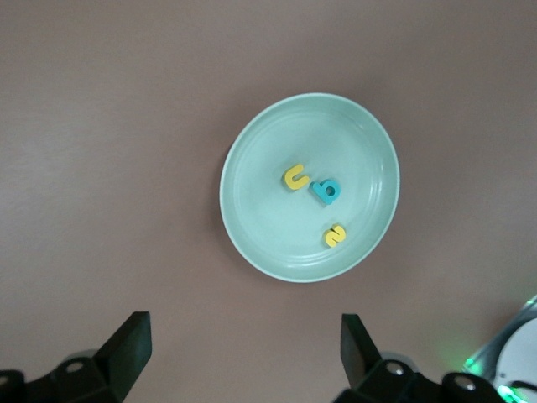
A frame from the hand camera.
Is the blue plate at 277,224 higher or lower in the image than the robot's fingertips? higher
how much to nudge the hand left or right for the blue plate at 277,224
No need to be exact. right 2 cm
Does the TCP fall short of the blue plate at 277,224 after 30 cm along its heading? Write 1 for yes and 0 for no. 0
